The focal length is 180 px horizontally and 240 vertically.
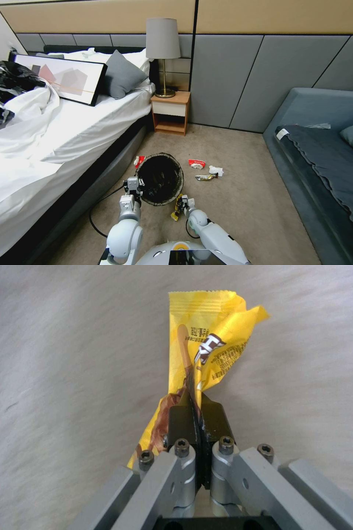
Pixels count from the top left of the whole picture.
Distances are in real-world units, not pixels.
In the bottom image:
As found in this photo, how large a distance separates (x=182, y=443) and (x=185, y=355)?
0.07 meters

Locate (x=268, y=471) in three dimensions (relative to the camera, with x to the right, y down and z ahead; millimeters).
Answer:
(37, 22, 72)

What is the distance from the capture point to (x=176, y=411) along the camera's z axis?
0.398ft

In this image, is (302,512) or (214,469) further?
(214,469)

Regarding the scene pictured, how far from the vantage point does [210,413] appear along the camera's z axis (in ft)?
0.38

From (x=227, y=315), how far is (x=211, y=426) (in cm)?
6.2

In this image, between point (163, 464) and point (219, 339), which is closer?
point (163, 464)

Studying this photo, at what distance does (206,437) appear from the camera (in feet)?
0.33

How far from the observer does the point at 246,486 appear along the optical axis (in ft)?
0.26

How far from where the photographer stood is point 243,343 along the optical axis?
0.433 ft

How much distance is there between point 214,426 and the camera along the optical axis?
10.6 centimetres

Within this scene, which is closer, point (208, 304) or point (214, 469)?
point (214, 469)

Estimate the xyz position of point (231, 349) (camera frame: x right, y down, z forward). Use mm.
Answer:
(41, -26, 132)

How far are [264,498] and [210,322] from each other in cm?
9.8

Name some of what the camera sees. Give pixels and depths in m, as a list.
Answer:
- yellow wrapper (200, 353): 0.122 m

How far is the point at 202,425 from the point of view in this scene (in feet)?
0.36

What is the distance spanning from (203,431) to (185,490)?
2.7 centimetres

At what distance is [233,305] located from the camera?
0.13 metres
